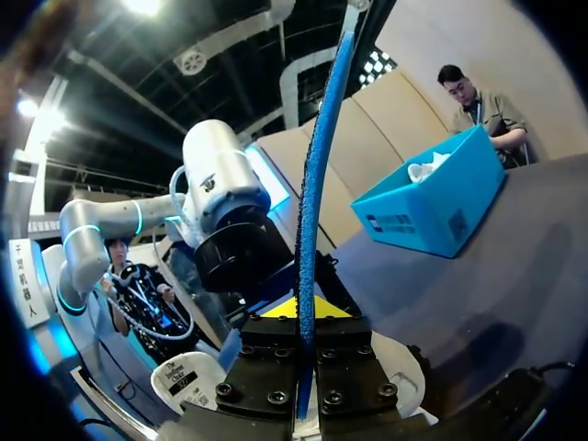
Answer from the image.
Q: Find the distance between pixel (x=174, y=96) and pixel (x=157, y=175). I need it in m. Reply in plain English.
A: Approximately 2.31 m.
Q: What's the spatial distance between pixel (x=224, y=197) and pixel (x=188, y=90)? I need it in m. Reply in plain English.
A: The distance is about 4.28 m.
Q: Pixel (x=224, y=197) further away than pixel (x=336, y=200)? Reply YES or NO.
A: NO.
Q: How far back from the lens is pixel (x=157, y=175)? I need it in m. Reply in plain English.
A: I'd say 3.88 m.
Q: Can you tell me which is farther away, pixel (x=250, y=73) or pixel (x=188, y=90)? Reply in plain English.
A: Pixel (x=250, y=73) sits farther back.
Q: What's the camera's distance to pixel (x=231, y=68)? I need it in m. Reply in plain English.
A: Depth: 2.76 m.
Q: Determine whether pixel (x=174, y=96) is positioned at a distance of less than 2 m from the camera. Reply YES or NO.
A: NO.
